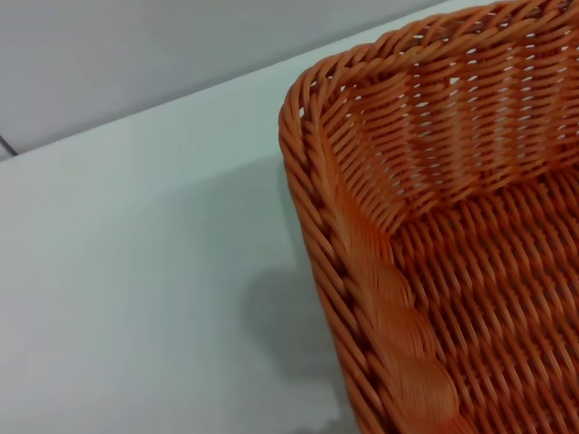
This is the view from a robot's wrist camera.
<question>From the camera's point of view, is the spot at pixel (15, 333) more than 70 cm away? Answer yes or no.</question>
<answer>no</answer>
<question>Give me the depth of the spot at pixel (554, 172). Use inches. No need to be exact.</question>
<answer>11 in</answer>
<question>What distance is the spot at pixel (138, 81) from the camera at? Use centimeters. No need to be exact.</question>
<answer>35 cm</answer>
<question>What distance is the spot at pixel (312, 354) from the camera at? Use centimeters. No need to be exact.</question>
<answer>27 cm</answer>
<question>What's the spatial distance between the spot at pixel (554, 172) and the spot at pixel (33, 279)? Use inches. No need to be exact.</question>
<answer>11 in</answer>
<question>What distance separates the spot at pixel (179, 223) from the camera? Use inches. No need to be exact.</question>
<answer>12 in</answer>
